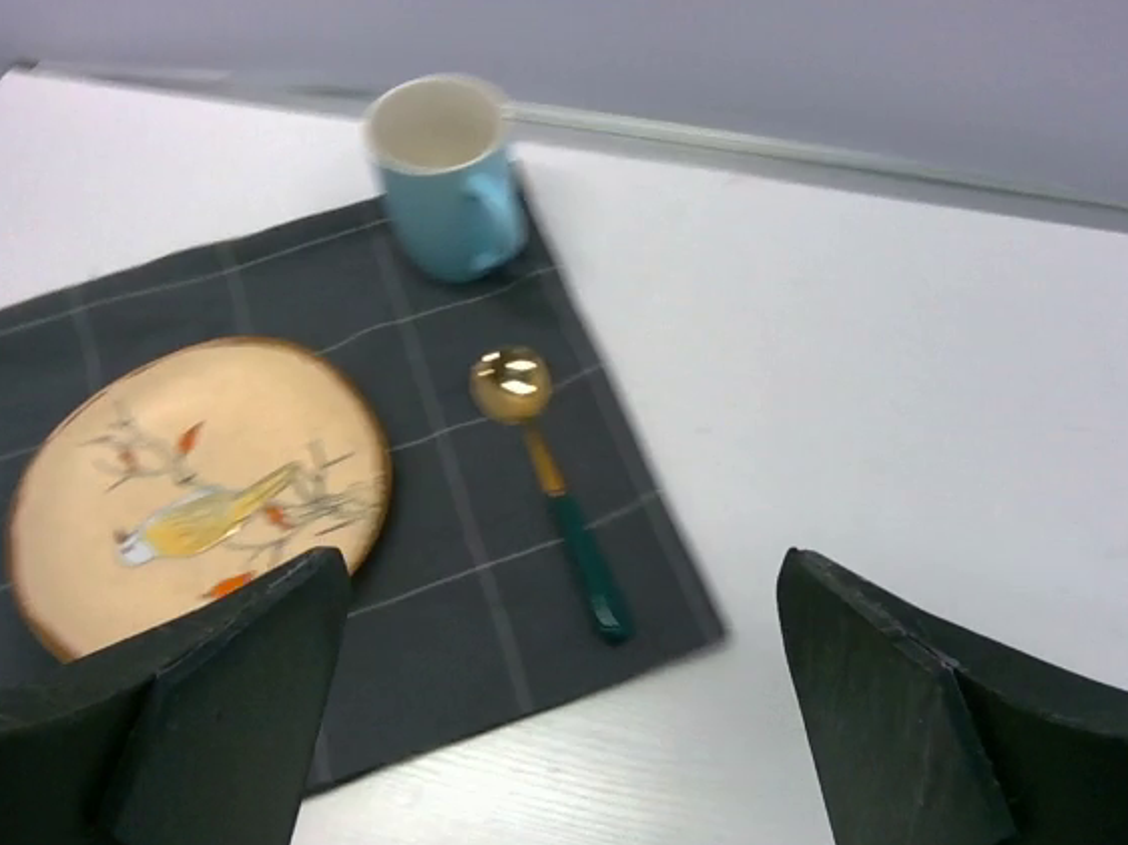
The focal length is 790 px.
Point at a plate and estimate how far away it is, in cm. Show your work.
Location: (227, 458)
Endpoints: (9, 541), (378, 425)
Span in pixels = √((378 − 9)² + (541 − 425)²) = 387 px
Actual span ≈ 20.1 cm
Depth = focal length × actual span / span in pixels = 790 × 20.1 / 387 = 41.0 cm
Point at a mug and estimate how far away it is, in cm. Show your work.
Location: (436, 131)
Endpoints: (428, 76), (463, 282)
Span in pixels = √((463 − 428)² + (282 − 76)²) = 209 px
Actual span ≈ 12.2 cm
Depth = focal length × actual span / span in pixels = 790 × 12.2 / 209 = 46.1 cm
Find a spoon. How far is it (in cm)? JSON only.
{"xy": [508, 378], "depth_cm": 46.4}
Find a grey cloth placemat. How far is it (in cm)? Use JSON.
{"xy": [468, 637], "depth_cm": 39.9}
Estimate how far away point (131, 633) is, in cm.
39.6
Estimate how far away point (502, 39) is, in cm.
56.6
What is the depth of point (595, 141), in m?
0.59
